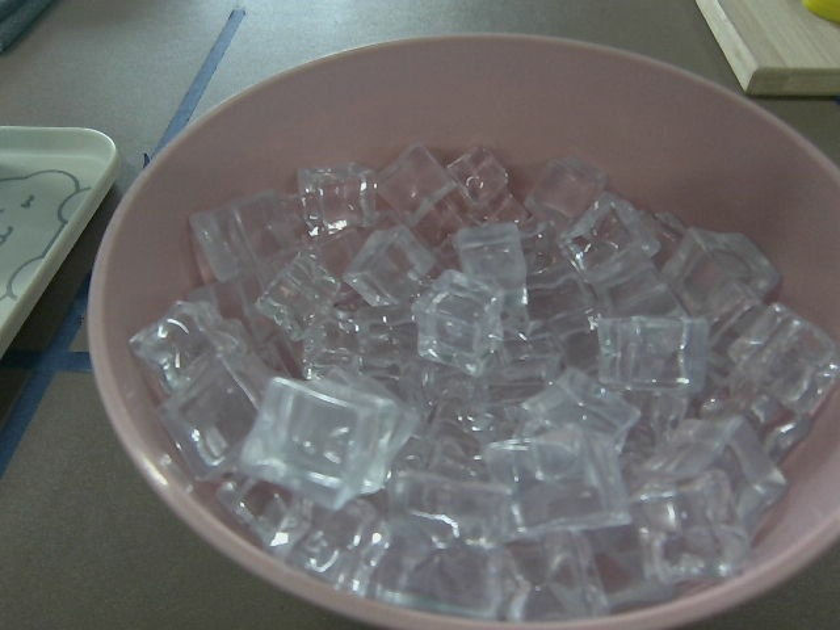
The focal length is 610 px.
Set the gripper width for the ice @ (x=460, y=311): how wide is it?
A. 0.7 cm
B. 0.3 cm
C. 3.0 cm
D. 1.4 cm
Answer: C
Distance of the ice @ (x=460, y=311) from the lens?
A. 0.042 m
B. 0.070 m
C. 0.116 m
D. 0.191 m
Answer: D
